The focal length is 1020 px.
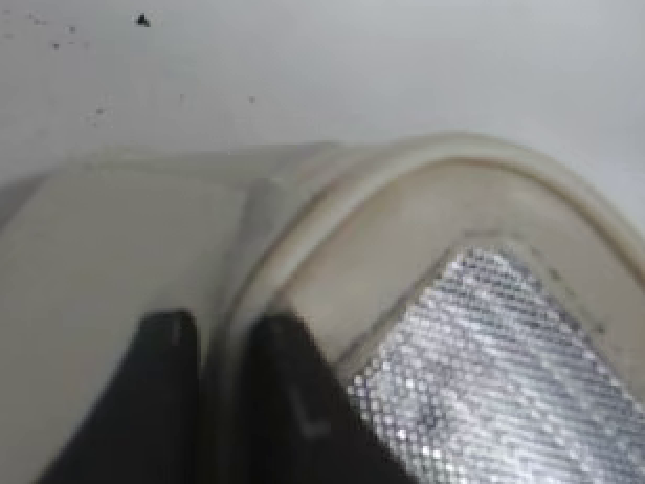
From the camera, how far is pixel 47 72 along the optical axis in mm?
233

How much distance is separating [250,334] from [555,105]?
21.0 cm

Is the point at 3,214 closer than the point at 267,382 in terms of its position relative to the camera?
No

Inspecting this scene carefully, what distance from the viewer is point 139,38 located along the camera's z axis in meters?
0.24

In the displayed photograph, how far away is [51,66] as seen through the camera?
23.4 centimetres

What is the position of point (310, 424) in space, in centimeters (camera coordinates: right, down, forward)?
(-0.1, 1.6, 9.4)

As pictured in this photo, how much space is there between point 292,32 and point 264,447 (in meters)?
0.18

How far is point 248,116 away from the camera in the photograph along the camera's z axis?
0.26 m

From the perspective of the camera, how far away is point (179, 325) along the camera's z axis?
11.3 centimetres

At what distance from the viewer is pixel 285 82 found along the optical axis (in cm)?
26.3

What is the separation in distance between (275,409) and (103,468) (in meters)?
0.02

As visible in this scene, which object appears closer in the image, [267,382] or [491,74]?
[267,382]

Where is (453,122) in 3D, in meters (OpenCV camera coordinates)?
(0.036, -0.033, 0.288)

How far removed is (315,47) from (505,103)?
0.203ft

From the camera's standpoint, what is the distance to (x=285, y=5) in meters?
0.26

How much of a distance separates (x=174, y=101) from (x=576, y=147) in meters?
0.12

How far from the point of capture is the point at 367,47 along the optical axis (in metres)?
0.27

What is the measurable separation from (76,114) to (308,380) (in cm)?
15.4

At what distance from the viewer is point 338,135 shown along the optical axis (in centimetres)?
27.2

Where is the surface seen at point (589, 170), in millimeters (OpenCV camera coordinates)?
(77, -21, 311)
